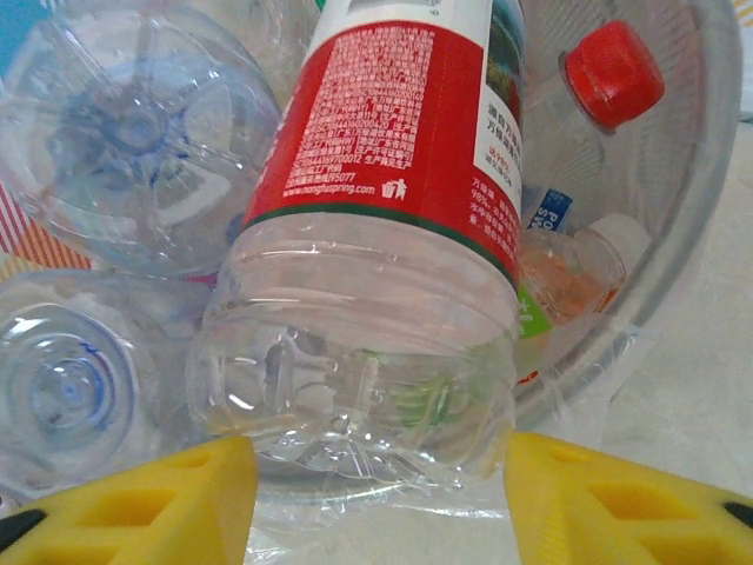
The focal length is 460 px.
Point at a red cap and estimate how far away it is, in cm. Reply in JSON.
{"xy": [612, 73], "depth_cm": 13.9}
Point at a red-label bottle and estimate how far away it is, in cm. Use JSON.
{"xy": [388, 131], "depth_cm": 10.8}
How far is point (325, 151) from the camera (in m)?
0.110
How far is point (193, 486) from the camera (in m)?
0.069
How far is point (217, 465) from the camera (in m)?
0.076
